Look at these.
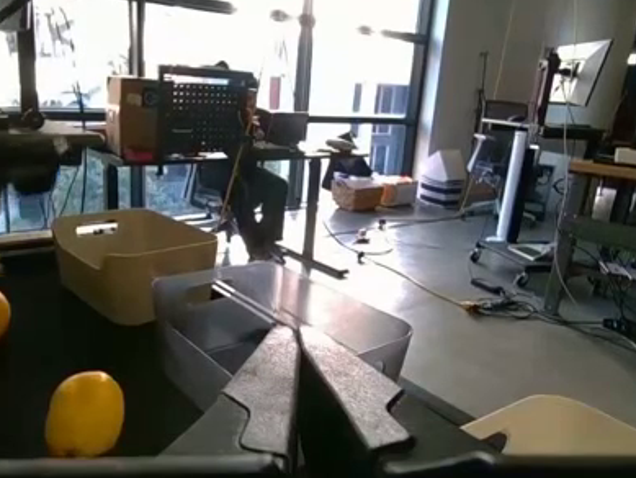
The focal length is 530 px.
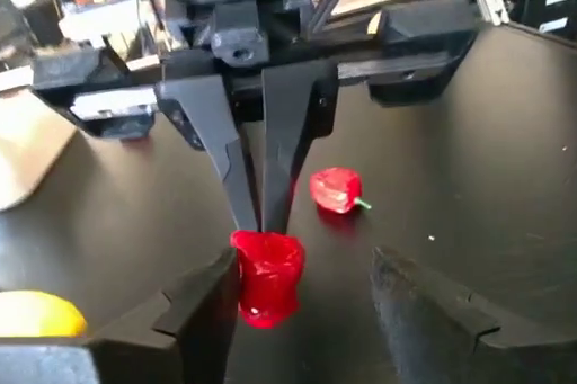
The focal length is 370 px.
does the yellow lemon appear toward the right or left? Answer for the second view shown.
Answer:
Left.
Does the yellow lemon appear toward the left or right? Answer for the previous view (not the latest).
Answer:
Left.
